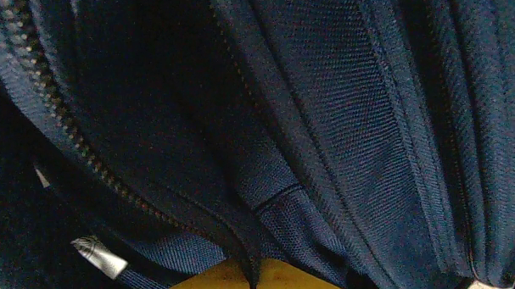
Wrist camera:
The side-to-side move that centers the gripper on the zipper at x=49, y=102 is 36 mm left.
